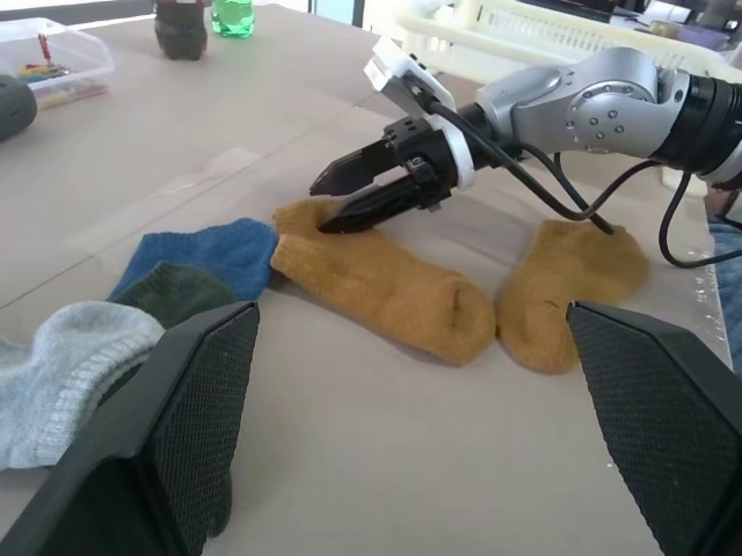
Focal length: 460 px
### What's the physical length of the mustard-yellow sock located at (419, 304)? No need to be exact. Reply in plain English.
It measures roughly 16 centimetres.

